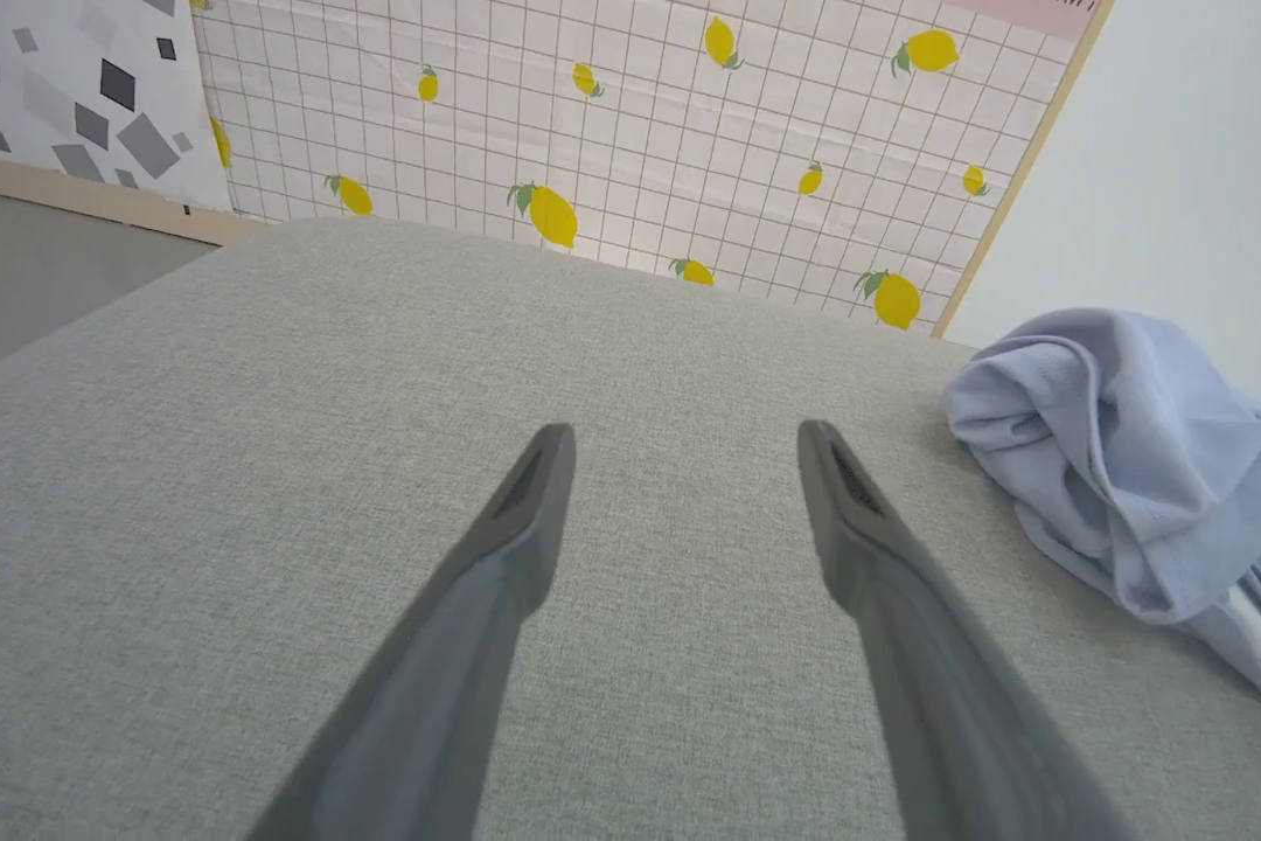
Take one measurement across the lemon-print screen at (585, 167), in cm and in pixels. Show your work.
Physical span: about 127.9 cm
Edges: (234, 167), (1030, 167)
Span in pixels = 1030 - 234 = 796 px
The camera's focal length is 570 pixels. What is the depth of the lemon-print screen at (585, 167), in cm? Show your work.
Depth = focal length * physical span / span in pixels = 570 * 127.9 / 796 = 91.6 cm
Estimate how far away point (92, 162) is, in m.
0.978
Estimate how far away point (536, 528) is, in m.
0.084
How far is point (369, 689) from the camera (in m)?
0.058
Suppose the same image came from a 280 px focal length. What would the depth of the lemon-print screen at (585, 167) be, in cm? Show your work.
Depth = focal length * physical span / span in pixels = 280 * 127.9 / 796 = 45.0 cm
